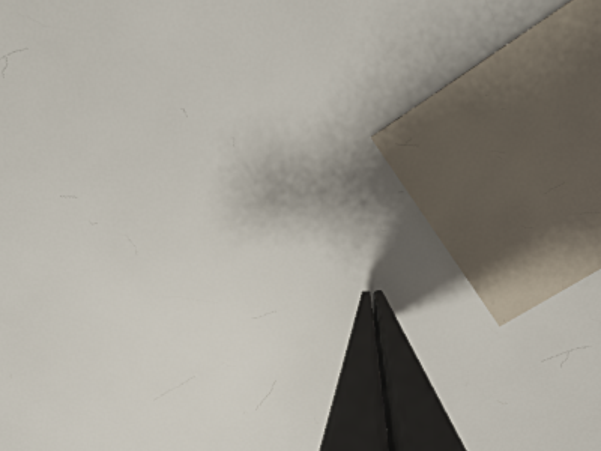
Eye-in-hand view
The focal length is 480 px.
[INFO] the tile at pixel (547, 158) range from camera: 4.4 in.
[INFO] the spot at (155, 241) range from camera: 5.1 in.
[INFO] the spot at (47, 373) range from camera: 5.8 in.
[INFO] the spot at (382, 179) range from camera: 4.7 in.
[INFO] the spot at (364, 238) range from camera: 4.9 in.
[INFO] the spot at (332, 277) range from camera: 5.1 in.
